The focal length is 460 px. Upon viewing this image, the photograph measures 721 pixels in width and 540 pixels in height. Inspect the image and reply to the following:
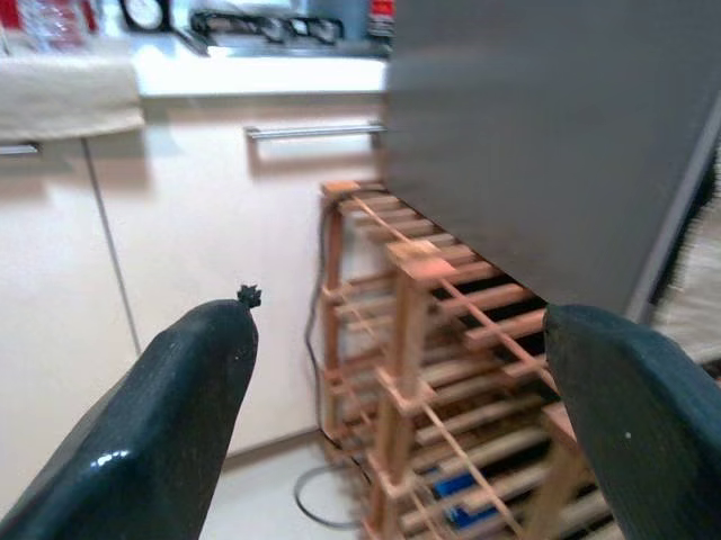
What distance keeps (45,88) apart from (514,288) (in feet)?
1.731

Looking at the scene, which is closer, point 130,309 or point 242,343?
point 242,343

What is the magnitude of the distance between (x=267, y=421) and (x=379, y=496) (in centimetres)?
26.6

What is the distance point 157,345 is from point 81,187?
0.583 meters

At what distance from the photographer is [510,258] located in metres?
0.459

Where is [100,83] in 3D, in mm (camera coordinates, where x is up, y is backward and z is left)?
(204, -490, 282)

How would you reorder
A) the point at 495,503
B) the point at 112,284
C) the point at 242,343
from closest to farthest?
1. the point at 242,343
2. the point at 495,503
3. the point at 112,284

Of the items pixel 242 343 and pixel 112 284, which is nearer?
pixel 242 343

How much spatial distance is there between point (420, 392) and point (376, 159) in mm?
354

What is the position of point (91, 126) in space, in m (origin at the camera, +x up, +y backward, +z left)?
(0.163, -0.505, 0.300)

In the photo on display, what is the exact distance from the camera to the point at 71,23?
1.743 ft

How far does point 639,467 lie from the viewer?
0.070 metres

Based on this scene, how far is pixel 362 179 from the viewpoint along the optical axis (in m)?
0.714

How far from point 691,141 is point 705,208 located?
1.71 inches

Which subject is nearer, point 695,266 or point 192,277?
point 695,266

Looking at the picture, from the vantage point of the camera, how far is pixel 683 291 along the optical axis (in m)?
0.308

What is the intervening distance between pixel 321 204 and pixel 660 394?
0.662 m

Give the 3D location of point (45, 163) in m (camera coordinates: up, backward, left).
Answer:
(0.127, -0.526, 0.366)

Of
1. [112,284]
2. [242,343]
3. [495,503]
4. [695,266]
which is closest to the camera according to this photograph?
[242,343]

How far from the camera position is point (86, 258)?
59.8cm

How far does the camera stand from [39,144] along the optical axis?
510 mm

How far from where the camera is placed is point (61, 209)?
0.558 metres

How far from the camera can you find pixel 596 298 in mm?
372
